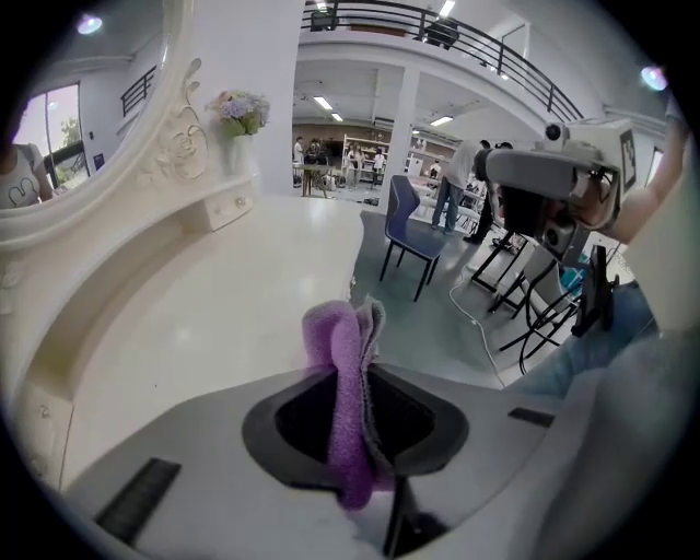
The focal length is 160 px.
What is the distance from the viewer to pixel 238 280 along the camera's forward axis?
0.201m

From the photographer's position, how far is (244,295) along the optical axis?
0.183m

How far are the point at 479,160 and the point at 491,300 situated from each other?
2.006 meters

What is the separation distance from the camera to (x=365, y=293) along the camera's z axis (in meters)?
1.319

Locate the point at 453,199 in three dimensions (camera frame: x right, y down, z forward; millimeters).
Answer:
(1663, -1314, 2249)

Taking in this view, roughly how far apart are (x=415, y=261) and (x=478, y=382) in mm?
1302

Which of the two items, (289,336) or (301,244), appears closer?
(289,336)

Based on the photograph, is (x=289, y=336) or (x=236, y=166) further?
(x=236, y=166)

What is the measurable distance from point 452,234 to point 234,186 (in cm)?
317.6

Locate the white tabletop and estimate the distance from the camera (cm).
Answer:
(219, 318), 15.3 cm

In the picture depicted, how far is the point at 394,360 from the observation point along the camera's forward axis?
36.41 inches

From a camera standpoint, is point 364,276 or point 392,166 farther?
point 392,166

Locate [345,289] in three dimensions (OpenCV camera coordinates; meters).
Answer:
(-0.007, 0.011, 0.214)

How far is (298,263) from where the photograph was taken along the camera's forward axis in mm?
242

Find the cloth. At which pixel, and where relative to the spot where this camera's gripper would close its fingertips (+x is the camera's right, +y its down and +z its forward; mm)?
(340, 361), offset (-14, -2, -12)

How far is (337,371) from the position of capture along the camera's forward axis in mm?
95

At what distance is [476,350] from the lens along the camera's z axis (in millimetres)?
1002

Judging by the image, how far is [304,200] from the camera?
48.7 centimetres

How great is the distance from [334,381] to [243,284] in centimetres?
17.8
